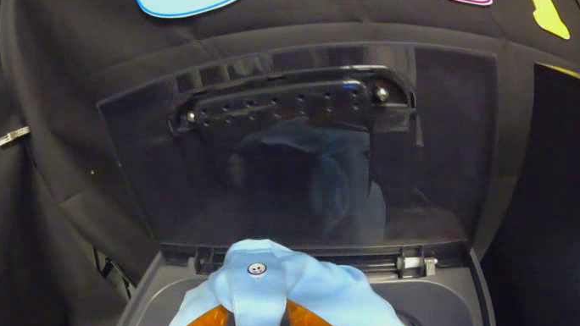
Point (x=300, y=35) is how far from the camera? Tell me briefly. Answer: Measured from the camera, point (x=300, y=35) is 45.0 cm away.
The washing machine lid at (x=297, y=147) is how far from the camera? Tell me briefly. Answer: Measured from the camera, the washing machine lid at (x=297, y=147) is 21.7 cm away.
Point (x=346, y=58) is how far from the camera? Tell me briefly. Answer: Measured from the camera, point (x=346, y=58) is 18.2 cm away.
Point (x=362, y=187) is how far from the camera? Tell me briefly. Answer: Measured from the camera, point (x=362, y=187) is 23.0 cm away.
